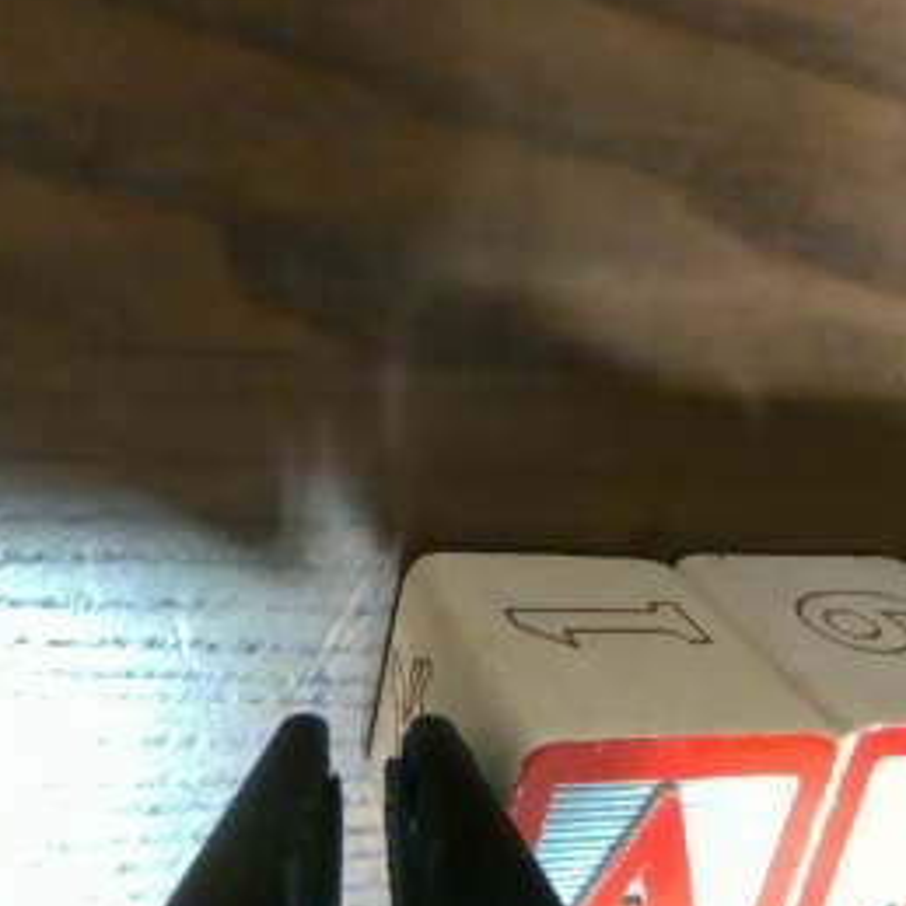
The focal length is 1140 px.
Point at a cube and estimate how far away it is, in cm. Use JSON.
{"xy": [648, 743], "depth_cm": 8.9}
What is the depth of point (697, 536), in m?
0.122
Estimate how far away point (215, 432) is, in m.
0.104
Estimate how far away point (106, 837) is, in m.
0.117
